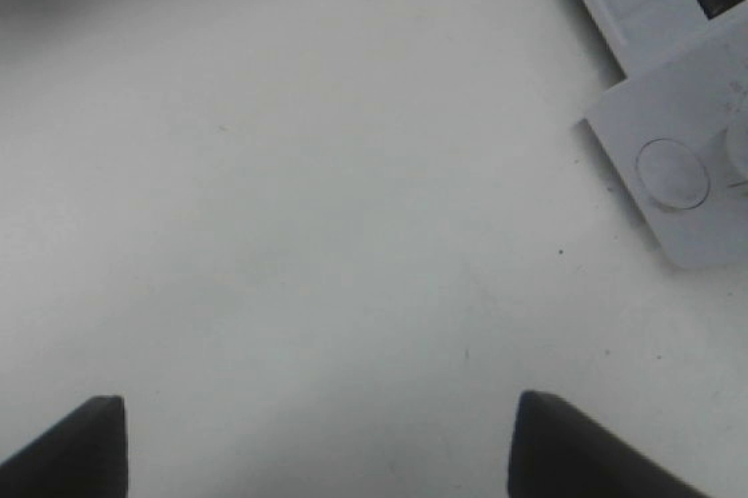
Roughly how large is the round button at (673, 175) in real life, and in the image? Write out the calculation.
True size ≈ 3.4 cm
Opposite edges: (645, 146), (700, 202)
Apparent size = √((700 − 645)² + (202 − 146)²) = 78 px
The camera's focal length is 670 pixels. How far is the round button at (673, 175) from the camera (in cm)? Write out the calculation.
Distance from the camera = focal length × true size ÷ apparent size = 670 × 3.4 ÷ 78 = 29.2 cm
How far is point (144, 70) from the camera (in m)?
0.30
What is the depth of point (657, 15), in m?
0.30
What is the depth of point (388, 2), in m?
0.34
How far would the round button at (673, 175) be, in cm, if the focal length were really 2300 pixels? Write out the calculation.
Distance from the camera = focal length × true size ÷ apparent size = 2300 × 3.4 ÷ 78 = 100.3 cm
